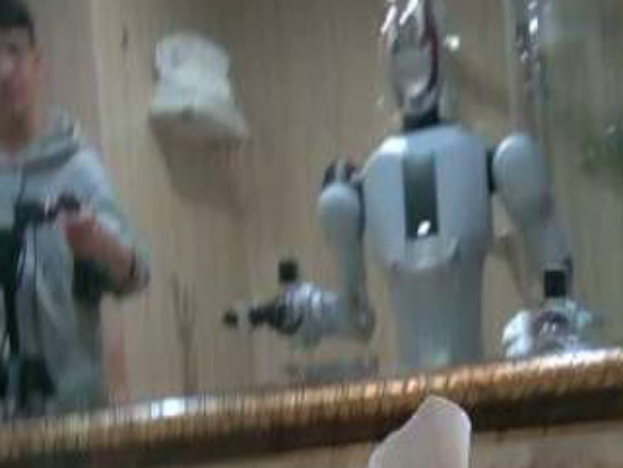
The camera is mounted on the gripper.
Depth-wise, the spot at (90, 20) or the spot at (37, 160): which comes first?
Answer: Measured from the camera, the closer of the spot at (90, 20) and the spot at (37, 160) is the spot at (37, 160).
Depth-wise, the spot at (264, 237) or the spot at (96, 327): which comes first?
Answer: Measured from the camera, the closer of the spot at (264, 237) and the spot at (96, 327) is the spot at (96, 327).
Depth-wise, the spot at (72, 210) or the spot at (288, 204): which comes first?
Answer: Measured from the camera, the closer of the spot at (72, 210) and the spot at (288, 204) is the spot at (72, 210).
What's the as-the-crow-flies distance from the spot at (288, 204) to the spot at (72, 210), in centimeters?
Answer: The segment joining the spot at (288, 204) and the spot at (72, 210) has a length of 70 cm.
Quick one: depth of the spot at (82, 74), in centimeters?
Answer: By my estimate, the spot at (82, 74) is 154 cm from the camera.
